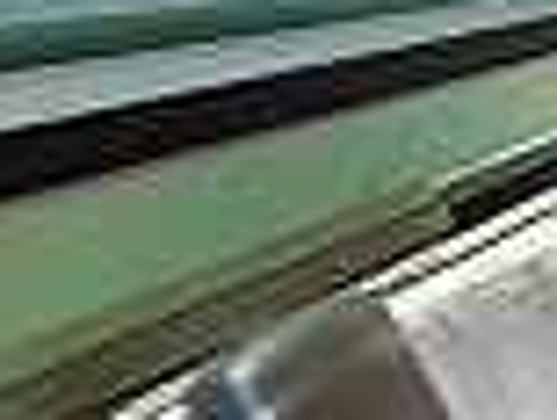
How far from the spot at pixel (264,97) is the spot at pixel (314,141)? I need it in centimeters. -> roughly 2cm
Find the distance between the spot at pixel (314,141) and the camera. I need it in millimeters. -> roughly 143mm
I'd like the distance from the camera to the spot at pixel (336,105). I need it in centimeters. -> roughly 14cm
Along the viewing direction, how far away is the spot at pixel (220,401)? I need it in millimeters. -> roughly 101mm
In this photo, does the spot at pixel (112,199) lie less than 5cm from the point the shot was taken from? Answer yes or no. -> no
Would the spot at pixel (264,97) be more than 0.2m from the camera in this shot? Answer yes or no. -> no
